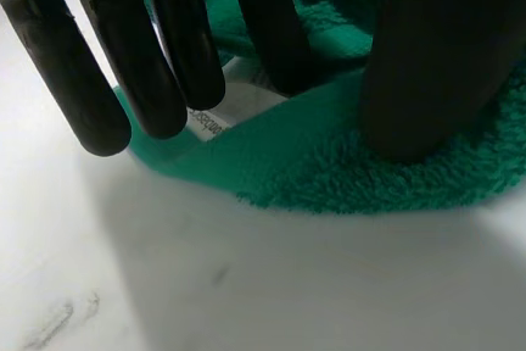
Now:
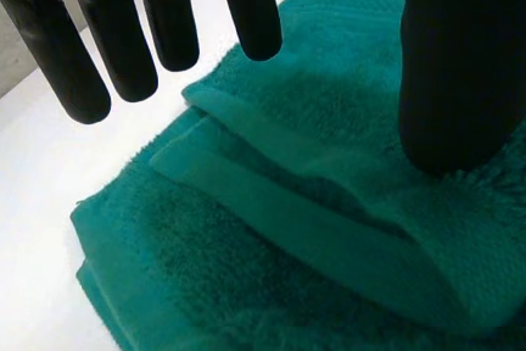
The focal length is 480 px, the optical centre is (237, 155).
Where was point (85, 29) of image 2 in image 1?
out of view
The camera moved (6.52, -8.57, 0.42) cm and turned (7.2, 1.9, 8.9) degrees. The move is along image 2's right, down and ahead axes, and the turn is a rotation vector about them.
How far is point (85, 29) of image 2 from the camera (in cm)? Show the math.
In image 1: out of view, so can't triangulate
Estimated depth ≈ 64.0 cm
